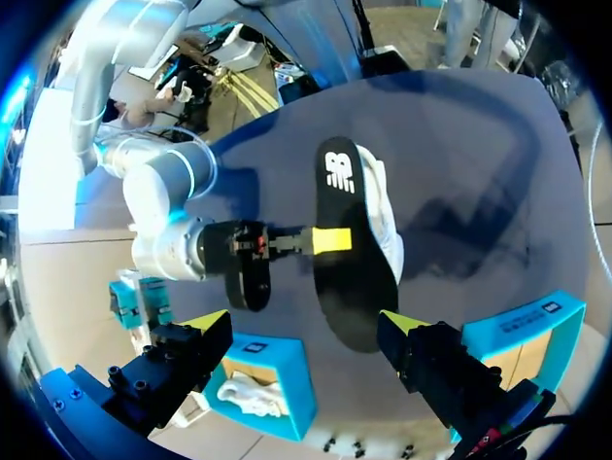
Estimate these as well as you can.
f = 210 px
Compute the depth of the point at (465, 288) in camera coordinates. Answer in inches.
13.2 in
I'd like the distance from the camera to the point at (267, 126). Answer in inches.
21.0 in
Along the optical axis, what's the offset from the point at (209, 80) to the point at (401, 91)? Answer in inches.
-51.3 in
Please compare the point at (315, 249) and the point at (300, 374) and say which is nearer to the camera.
the point at (315, 249)
